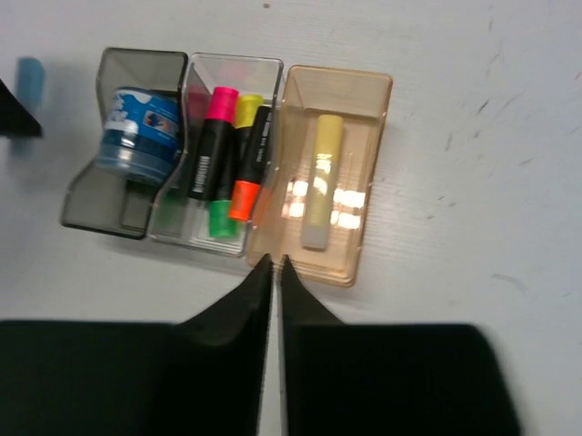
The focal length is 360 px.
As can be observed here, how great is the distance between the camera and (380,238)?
30.9 centimetres

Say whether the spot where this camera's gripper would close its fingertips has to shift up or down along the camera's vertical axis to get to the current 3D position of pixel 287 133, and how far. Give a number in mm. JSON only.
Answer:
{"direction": "up", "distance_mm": 95}

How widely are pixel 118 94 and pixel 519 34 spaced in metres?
0.354

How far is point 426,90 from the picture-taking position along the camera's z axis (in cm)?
32.1

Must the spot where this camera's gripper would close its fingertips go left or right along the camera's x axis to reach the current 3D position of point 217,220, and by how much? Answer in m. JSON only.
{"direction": "left", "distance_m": 0.059}

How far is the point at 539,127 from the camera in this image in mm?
300

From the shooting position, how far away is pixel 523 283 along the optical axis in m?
0.285

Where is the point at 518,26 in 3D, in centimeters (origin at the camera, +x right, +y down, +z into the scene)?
(20.3, -17.6, 31.4)

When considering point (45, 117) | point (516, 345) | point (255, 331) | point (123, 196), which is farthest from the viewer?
point (45, 117)

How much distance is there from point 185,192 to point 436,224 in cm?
22.4

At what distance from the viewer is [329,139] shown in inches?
12.15

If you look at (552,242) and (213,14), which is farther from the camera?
(213,14)

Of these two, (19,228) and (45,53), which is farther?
(45,53)

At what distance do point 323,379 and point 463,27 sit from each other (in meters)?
0.382

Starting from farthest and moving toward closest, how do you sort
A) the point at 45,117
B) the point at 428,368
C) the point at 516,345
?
the point at 45,117 > the point at 516,345 > the point at 428,368

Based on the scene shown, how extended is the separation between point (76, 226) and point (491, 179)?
0.347m

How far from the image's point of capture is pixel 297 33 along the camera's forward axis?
349 mm

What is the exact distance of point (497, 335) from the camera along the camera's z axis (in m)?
0.283

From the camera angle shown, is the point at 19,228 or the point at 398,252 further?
the point at 19,228

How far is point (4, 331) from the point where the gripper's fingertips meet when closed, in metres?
0.118

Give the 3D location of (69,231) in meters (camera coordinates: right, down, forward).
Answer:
(-0.226, 0.008, 0.360)

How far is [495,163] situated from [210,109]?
253 mm

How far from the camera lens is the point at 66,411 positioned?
0.096 feet

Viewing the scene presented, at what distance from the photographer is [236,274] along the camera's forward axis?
0.326m

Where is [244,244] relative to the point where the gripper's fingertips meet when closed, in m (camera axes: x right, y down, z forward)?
(-0.028, -0.001, 0.110)

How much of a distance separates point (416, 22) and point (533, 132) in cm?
14.6

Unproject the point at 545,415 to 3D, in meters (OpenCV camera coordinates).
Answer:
(0.195, 0.147, 0.270)
